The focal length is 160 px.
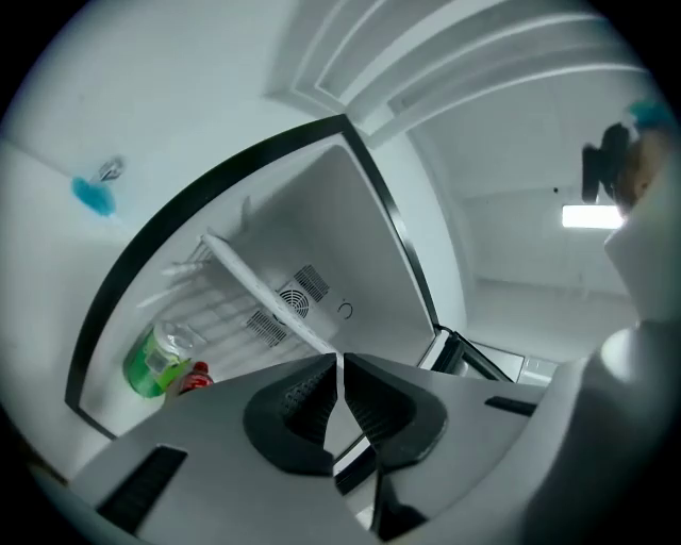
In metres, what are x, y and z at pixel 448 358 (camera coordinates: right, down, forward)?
(0.207, 0.161, 0.251)

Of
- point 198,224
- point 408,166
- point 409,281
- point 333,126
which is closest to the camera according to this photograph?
point 198,224

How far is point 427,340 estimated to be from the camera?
0.294 meters

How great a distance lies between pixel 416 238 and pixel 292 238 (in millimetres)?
1413

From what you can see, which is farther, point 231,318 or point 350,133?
point 231,318

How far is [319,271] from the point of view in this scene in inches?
14.72

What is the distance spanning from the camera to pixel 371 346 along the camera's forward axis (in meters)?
0.359

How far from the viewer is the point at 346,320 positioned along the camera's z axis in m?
0.433

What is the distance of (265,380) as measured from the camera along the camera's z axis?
6.4cm

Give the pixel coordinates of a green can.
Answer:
[154,361]

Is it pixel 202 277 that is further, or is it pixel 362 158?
pixel 202 277

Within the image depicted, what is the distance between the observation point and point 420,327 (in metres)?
0.306

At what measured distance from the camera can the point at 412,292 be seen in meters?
0.245

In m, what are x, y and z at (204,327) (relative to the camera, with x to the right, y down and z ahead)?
(-0.272, 0.108, 0.258)

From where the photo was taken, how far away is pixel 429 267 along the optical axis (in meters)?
1.618

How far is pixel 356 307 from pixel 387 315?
0.096m

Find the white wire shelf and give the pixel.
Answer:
[261, 288]

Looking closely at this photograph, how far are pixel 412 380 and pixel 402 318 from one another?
0.302 metres

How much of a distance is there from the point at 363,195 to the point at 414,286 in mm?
152
